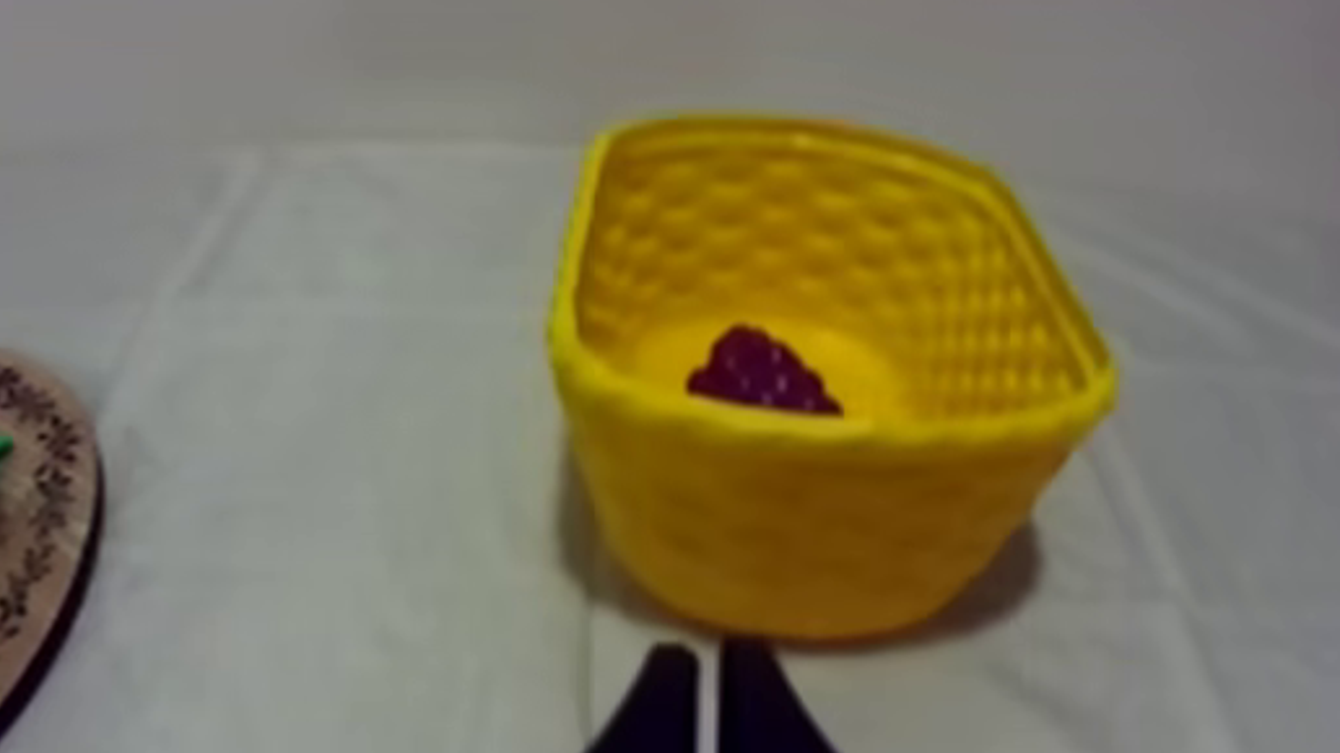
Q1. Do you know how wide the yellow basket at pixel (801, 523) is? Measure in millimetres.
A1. It's about 162 mm across.

